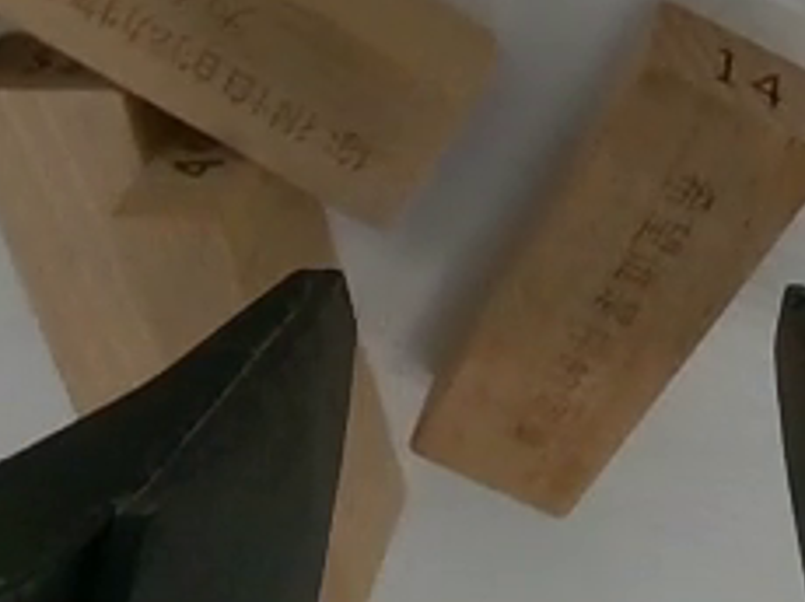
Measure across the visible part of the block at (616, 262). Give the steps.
Actual size: about 2.5 cm
Opposite edges: (537, 215), (711, 320)
Size in the image = sqrt((711 - 537)^2 + (320 - 215)^2) = 203 px
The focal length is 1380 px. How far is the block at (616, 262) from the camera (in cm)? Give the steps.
Depth = focal length * actual size / size in the image = 1380 * 2.5 / 203 = 17.0 cm
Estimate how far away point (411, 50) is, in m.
0.159
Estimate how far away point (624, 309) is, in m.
0.170
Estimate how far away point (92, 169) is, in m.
0.173
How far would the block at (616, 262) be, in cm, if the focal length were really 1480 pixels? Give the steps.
Depth = focal length * actual size / size in the image = 1480 * 2.5 / 203 = 18.2 cm
